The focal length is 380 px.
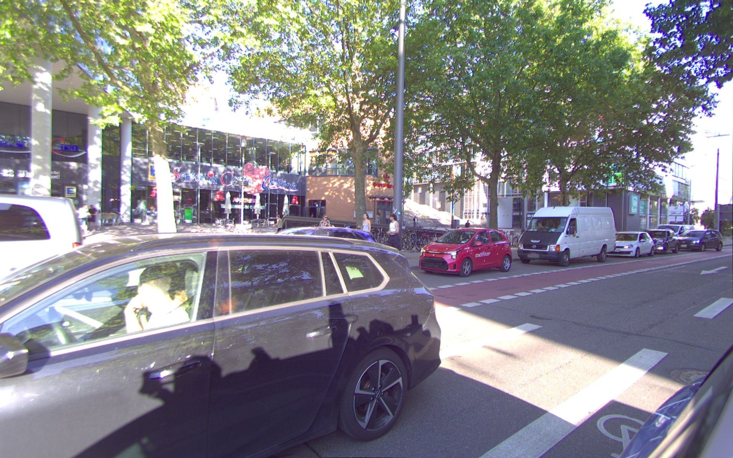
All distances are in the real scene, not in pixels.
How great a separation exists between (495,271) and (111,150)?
35614 millimetres

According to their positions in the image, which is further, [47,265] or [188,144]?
[188,144]

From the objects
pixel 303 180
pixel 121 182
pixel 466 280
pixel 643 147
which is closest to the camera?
pixel 466 280

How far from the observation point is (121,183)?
3397 cm

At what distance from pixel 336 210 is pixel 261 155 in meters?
15.8

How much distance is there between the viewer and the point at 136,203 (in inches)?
1409

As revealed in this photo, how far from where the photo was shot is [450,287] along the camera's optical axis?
9.29 metres

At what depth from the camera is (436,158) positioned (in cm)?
3102

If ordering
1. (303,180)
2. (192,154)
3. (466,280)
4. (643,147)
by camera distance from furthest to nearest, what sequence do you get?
(303,180)
(192,154)
(643,147)
(466,280)

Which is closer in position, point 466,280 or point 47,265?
point 47,265

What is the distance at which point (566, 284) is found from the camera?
9.86m

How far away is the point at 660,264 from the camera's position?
51.8 feet

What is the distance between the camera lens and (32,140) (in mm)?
19665

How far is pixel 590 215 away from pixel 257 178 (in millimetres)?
34278

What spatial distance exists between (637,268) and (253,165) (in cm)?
3698

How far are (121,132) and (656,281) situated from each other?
38932 millimetres

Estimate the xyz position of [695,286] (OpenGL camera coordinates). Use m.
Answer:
(8.67, -1.54, -9.84)

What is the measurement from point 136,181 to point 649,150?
42.5 metres

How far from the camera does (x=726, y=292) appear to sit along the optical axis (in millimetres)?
8826

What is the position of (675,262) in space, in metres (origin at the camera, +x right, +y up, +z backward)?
(13.83, -1.62, -16.71)

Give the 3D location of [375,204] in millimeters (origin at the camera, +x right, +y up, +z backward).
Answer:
(1697, 2330, -45384)

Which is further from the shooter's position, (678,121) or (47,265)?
(678,121)

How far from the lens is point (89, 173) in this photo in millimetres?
26817
